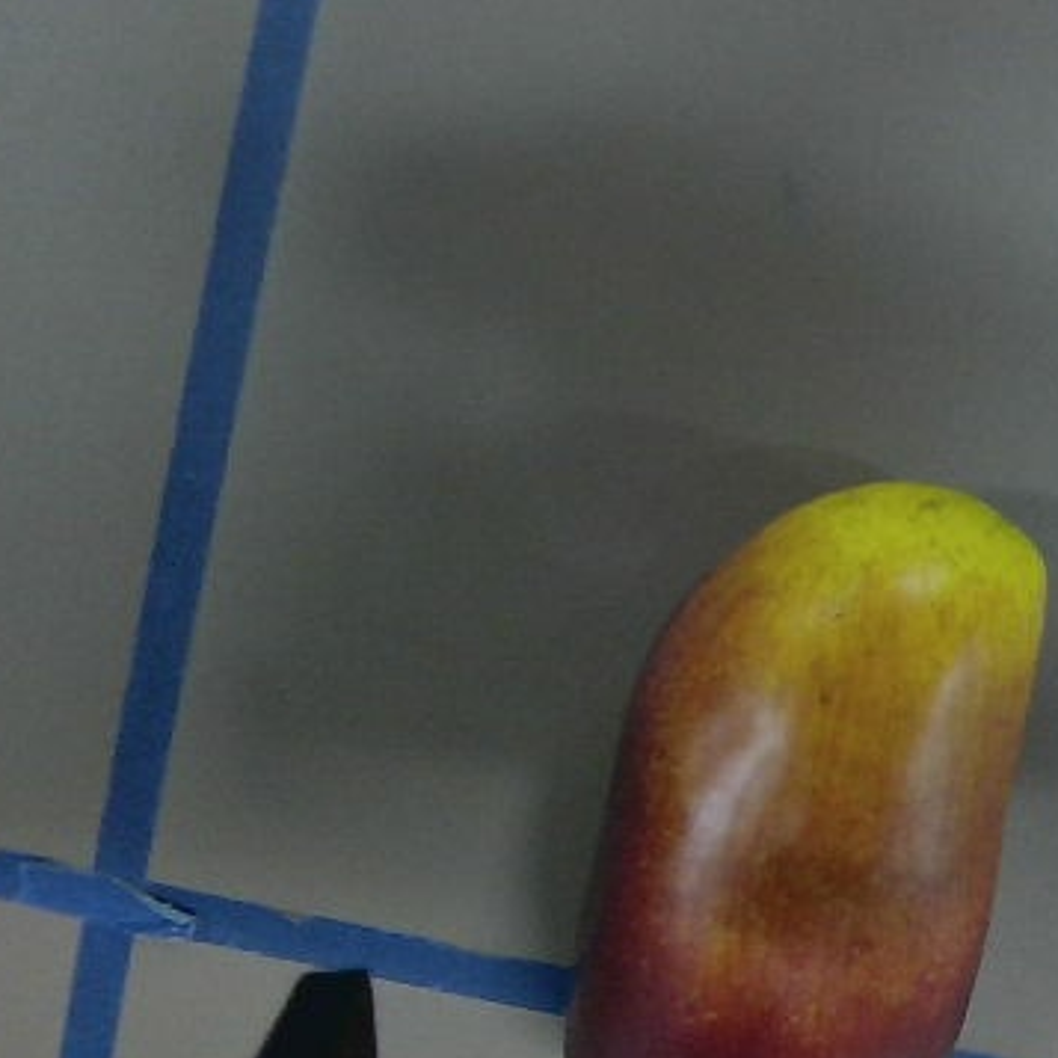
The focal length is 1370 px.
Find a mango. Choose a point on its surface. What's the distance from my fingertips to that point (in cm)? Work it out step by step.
Where the fingertips would meet: pixel (784, 993), depth ≈ 16.0 cm
Mango: pixel (825, 730), depth ≈ 18.2 cm
Ahead = object depth - fingertip depth = 18.2 - 16.0 = 2.2 cm
Right of the fingertips ≈ 0.7 cm
Down from the fingertips ≈ -2.7 cm
Distance = √(ahead² + right² + down²) = √(2.2² + 0.7² + (-2.7)²) = 3.6 cm
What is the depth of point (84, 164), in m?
0.216
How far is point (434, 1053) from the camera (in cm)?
23.6
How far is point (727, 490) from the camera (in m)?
0.223
